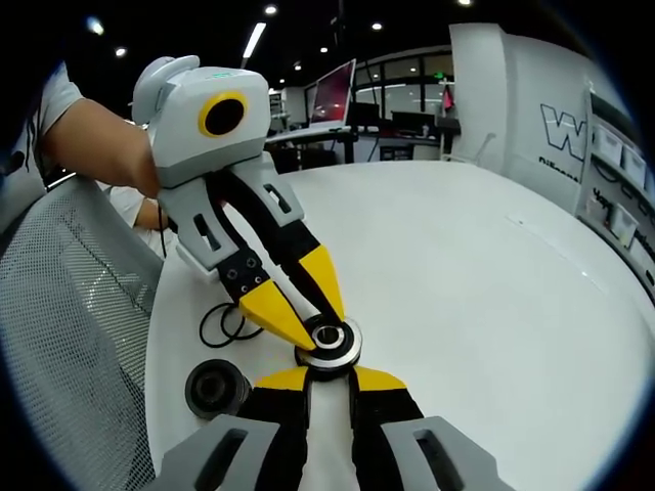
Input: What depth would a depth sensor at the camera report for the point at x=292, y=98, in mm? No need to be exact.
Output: 3821
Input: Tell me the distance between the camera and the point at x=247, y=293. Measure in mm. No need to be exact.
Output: 103
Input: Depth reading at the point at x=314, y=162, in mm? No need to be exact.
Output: 2415
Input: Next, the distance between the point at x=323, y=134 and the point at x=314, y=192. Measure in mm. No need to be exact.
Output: 306
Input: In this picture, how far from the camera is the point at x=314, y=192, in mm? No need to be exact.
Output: 391
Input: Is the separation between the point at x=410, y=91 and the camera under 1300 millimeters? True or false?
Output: false
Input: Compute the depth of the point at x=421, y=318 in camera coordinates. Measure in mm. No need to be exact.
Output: 154
